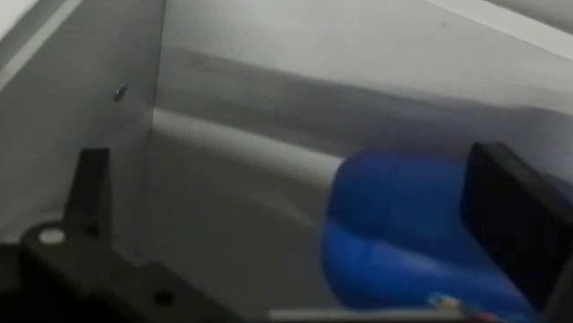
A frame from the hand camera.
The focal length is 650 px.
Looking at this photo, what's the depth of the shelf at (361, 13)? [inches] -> The distance from the camera to the shelf at (361, 13) is 7.8 in.
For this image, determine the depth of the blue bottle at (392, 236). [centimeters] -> From the viewpoint of this photo, the blue bottle at (392, 236) is 19.4 cm away.
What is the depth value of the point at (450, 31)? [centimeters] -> The point at (450, 31) has a depth from the camera of 19.4 cm.
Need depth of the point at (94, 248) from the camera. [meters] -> The distance between the lens and the point at (94, 248) is 0.109 m.
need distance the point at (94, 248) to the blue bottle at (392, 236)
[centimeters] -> The blue bottle at (392, 236) lies at a distance from the point at (94, 248) of about 10.5 cm.
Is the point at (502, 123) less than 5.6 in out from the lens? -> no
